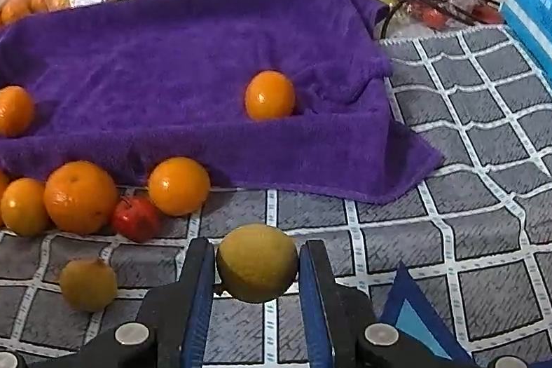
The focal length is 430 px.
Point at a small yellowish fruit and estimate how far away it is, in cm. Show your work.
Location: (257, 263)
Edges: (257, 223), (257, 303)
Span in the image = 303 − 223 = 80 px
True span ≈ 2.2 cm
Depth = focal length × true span / span in the image = 430 × 2.2 / 80 = 11.8 cm
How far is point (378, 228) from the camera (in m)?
0.205
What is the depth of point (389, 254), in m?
0.188
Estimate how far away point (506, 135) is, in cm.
25.3
